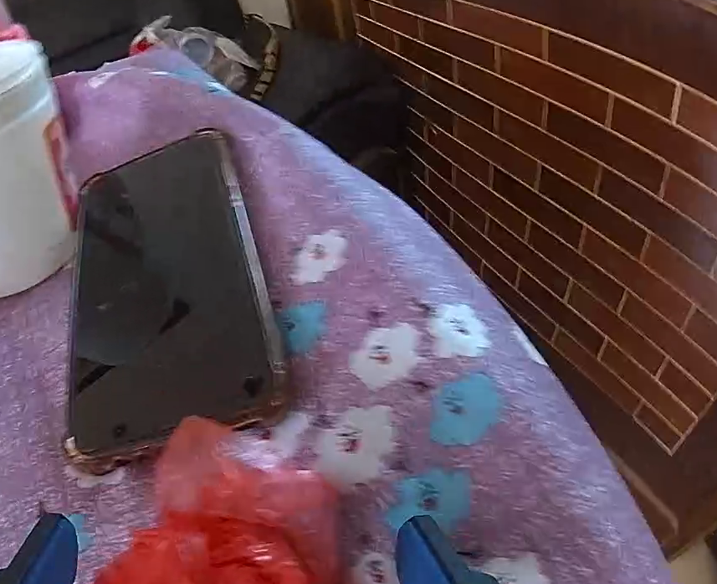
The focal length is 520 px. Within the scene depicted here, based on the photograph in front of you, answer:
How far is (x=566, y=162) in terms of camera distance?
695mm

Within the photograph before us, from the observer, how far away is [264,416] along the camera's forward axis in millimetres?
146

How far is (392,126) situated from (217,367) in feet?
3.113

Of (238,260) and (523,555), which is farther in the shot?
(238,260)

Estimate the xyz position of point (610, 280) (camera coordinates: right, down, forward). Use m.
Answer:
(0.382, -0.032, 0.711)

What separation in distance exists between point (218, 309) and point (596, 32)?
2.073 feet

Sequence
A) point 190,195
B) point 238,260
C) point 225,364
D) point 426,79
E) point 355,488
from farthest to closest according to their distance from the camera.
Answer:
point 426,79 → point 190,195 → point 238,260 → point 225,364 → point 355,488

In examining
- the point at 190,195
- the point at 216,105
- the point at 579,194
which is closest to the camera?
the point at 190,195

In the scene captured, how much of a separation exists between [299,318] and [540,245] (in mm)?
739

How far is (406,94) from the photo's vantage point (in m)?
0.999

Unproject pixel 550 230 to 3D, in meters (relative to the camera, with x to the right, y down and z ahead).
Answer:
(0.311, -0.106, 0.786)

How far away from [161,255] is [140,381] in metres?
0.056

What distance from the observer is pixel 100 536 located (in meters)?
0.127

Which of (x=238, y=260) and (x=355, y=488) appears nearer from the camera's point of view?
(x=355, y=488)

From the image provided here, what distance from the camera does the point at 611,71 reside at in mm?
559

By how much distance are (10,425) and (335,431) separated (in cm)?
12.3

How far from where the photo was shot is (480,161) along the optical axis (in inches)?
34.25

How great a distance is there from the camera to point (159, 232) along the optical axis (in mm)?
198

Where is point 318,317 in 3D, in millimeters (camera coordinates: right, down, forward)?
(-13, 8, 163)

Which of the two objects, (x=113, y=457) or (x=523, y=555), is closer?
(x=523, y=555)

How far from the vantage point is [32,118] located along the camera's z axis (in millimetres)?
173

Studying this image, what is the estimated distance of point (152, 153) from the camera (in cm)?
23.6

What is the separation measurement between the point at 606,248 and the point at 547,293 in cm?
16.9
